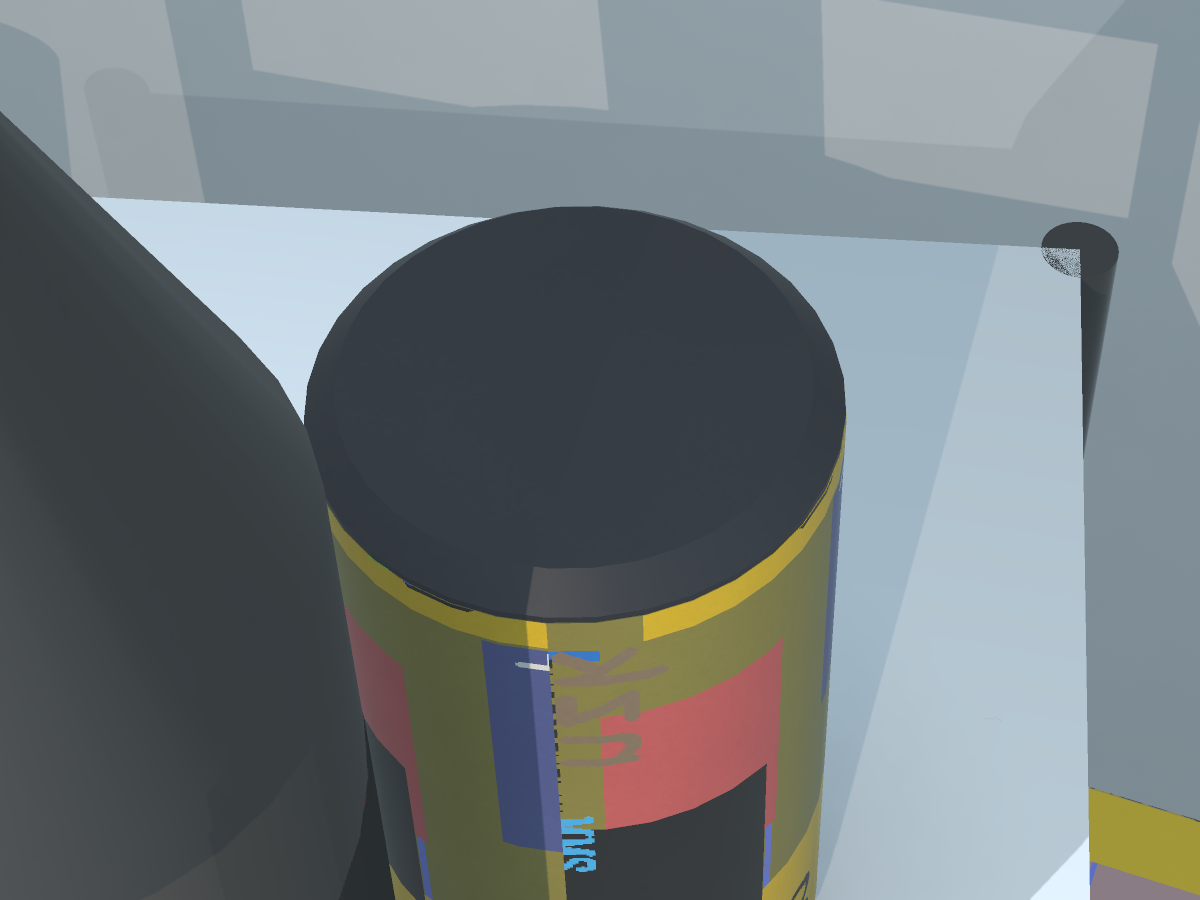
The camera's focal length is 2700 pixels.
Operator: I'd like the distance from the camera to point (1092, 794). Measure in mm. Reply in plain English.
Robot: Roughly 885 mm from the viewpoint.
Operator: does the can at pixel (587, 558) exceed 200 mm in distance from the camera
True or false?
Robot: true
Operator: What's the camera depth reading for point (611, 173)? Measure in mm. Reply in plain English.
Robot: Approximately 1034 mm.
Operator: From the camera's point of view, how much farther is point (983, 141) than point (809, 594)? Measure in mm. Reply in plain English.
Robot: Estimated 618 mm.
